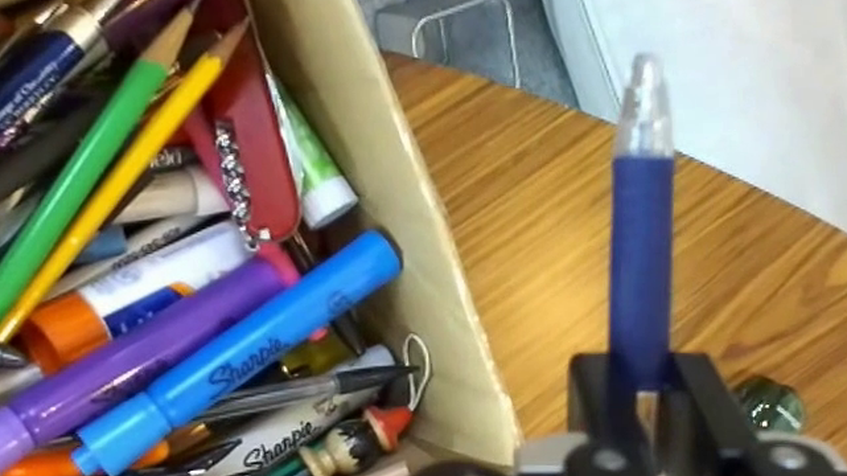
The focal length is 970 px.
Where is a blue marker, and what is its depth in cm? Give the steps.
Position in the image: (360, 269)
Opposite edges: (77, 467), (390, 242)
Size in pixels = √((390 - 77)² + (467 - 242)²) = 385 px
Physical size ≈ 12.1 cm
Depth = focal length · physical size / size in pixels = 970 · 12.1 / 385 = 30.5 cm
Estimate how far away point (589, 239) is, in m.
0.453
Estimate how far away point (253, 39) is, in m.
0.309
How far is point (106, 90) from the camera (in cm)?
29.2
